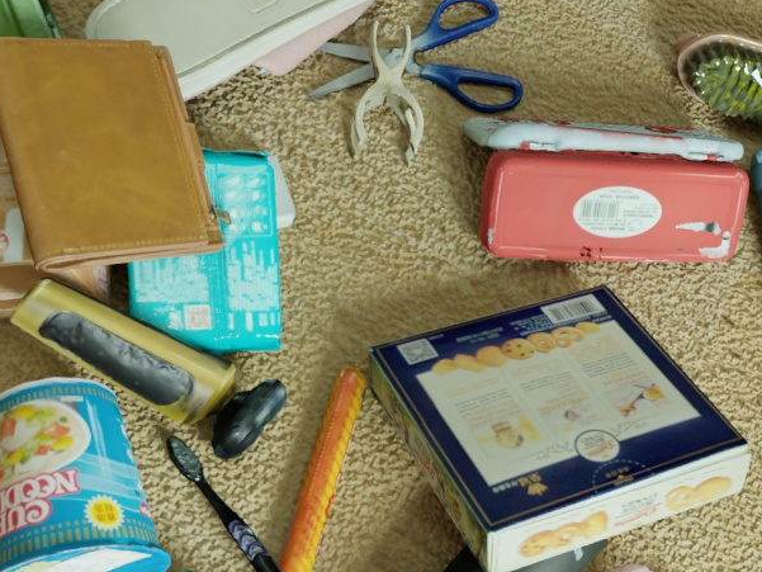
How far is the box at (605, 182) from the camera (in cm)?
85.5
